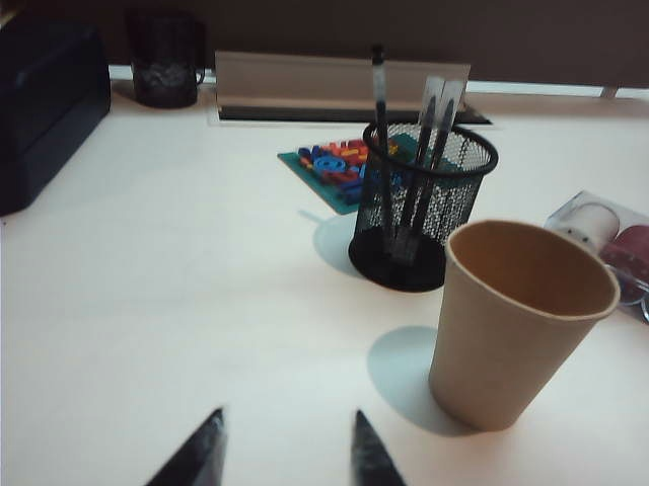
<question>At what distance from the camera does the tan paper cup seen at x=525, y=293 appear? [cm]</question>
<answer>It's 25.6 centimeters away.</answer>
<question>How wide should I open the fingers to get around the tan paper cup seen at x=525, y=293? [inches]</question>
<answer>Just about 2.6 inches.</answer>
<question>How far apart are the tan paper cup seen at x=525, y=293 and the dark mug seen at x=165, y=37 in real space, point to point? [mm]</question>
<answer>That's roughly 478 millimeters.</answer>
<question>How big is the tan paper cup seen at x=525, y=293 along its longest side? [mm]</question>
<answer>Somewhere around 107 millimeters.</answer>
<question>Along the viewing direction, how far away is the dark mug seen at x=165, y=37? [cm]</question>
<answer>Estimated at 52.5 centimeters.</answer>
